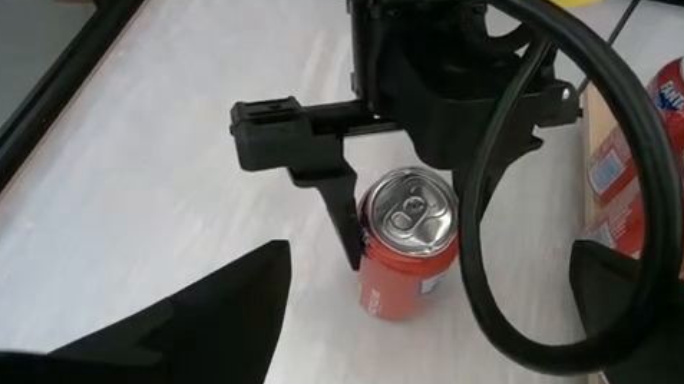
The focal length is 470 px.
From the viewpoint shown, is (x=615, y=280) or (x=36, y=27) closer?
(x=615, y=280)

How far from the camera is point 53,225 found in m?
0.39

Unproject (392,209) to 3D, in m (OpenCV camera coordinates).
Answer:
(0.028, 0.010, 0.255)

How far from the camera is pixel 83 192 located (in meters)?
0.40

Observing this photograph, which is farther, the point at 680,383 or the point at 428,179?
the point at 428,179

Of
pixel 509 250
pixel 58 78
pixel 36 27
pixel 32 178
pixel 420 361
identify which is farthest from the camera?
pixel 36 27

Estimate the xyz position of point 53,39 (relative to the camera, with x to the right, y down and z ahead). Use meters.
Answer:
(-0.957, -0.511, 1.613)

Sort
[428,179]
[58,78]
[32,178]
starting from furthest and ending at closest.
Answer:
1. [58,78]
2. [32,178]
3. [428,179]

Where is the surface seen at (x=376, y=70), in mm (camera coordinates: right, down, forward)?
(15, -53, 200)

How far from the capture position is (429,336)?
13.48 inches

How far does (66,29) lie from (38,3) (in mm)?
181

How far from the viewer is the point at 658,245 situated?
0.07 metres

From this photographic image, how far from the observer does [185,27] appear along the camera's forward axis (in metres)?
0.49

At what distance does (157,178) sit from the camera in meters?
0.41

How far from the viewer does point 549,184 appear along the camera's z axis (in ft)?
1.33

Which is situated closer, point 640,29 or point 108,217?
point 108,217

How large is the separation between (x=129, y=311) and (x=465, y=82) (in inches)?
11.75

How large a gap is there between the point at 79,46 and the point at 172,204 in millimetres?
198

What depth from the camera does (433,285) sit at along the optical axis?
0.904 feet

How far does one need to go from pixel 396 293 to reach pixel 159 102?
298mm

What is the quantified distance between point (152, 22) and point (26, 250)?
0.26 meters

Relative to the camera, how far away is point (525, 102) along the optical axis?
0.533 feet

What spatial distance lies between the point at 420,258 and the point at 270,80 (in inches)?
11.10
